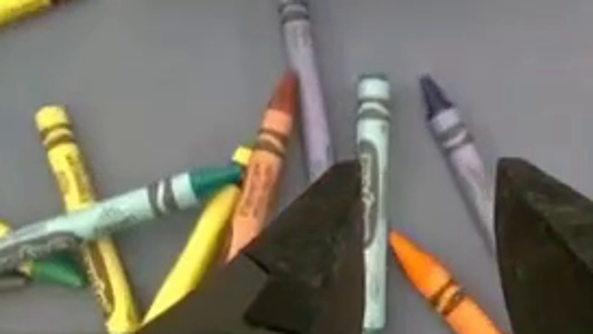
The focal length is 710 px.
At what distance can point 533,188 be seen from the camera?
0.09 meters

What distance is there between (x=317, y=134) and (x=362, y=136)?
13 millimetres

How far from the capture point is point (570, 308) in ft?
0.25

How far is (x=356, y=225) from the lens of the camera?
0.09 meters

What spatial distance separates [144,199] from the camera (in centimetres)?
18.8

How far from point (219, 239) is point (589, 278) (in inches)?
5.09

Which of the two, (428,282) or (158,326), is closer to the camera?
(158,326)

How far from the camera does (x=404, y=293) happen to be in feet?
0.63

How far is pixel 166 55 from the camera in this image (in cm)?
21.0

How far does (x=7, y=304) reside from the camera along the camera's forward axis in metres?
0.20

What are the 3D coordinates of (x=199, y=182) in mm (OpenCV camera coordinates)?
(-24, 3, 188)

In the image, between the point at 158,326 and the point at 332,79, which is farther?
the point at 332,79

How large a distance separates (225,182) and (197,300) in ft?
0.40

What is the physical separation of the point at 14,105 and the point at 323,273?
0.17m

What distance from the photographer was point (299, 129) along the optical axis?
201mm

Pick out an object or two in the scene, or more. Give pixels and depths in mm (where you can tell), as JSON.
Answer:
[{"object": "orange crayon", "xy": [450, 306], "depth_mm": 185}, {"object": "teal crayon", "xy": [373, 162]}]

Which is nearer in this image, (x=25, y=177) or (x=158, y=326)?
(x=158, y=326)

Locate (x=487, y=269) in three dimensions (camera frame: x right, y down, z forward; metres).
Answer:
(0.051, 0.027, 0.190)
